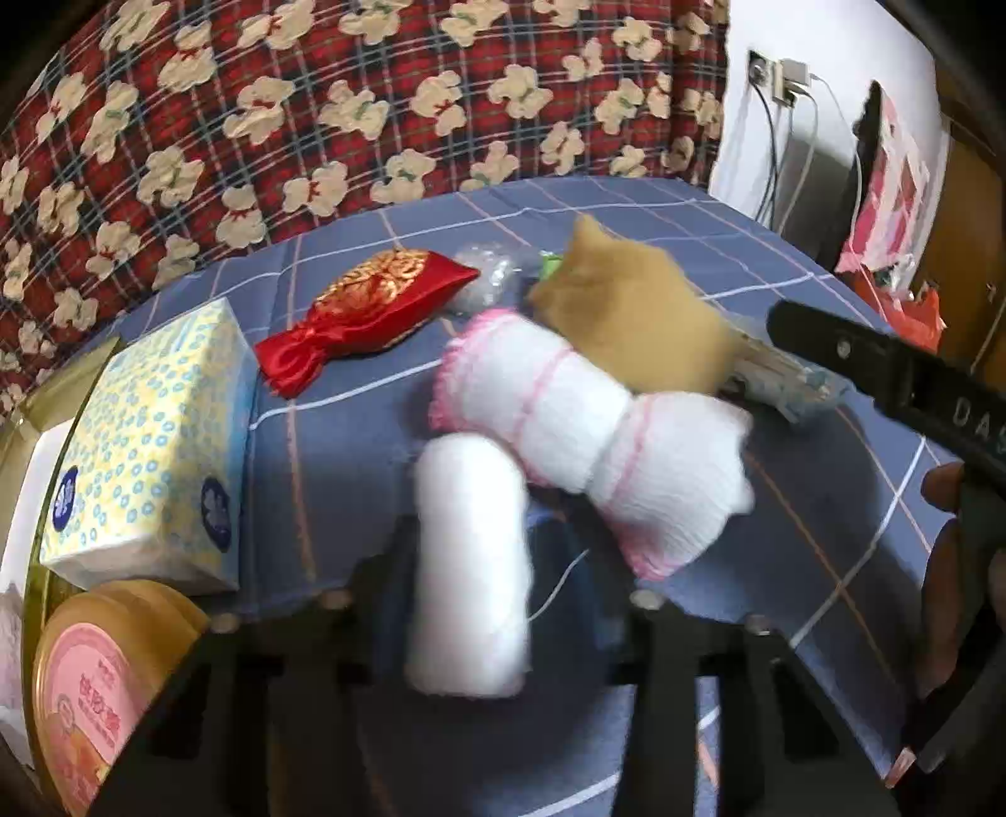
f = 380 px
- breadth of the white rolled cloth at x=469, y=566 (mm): 31
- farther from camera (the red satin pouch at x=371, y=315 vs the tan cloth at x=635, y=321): red satin pouch
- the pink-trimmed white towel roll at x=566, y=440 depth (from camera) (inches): 3.9
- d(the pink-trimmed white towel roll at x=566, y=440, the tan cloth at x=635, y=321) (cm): 4.0
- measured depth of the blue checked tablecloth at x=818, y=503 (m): 0.125
